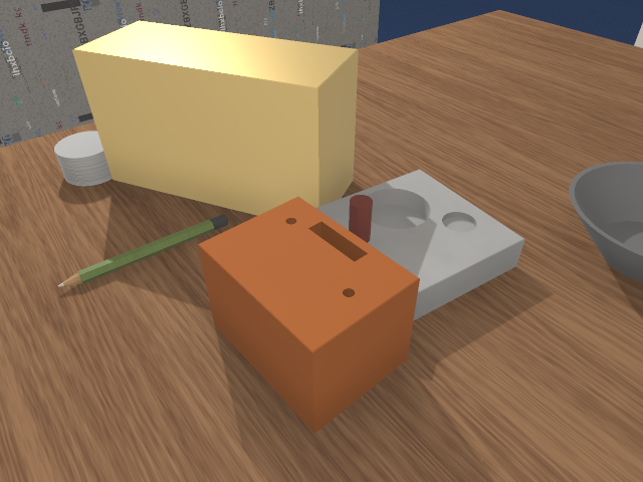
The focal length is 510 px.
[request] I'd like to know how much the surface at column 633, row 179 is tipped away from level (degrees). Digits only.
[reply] 52
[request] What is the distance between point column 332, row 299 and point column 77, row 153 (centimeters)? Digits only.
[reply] 31
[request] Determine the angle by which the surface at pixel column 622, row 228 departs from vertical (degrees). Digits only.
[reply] 90
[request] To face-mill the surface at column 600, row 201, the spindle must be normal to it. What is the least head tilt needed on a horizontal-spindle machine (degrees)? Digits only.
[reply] 39
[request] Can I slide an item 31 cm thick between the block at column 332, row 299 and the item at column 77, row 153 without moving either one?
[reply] No
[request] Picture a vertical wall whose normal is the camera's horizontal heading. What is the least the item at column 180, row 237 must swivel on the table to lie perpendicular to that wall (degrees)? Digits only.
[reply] 54
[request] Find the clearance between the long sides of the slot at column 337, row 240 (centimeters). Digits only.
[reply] 1
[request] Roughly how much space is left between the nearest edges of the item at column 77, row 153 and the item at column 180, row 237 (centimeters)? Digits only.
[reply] 12
